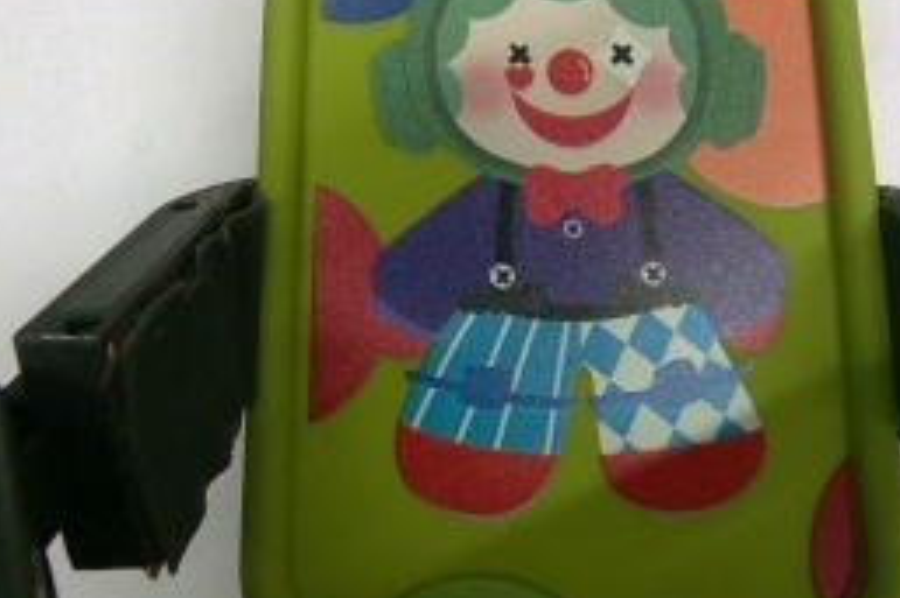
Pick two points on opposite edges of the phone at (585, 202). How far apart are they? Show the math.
Physical size: about 6.8 cm
Opposite edges: (271, 202), (873, 202)
Size in pixels = 873 - 271 = 602 px
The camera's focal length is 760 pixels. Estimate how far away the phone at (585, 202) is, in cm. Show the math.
Distance = focal length * physical size / size in pixels = 760 * 6.8 / 602 = 8.6 cm
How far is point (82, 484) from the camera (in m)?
0.062
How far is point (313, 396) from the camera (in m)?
0.083
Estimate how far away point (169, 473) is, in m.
0.067
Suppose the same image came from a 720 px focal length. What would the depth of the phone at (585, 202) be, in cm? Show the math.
Distance = focal length * physical size / size in pixels = 720 * 6.8 / 602 = 8.1 cm
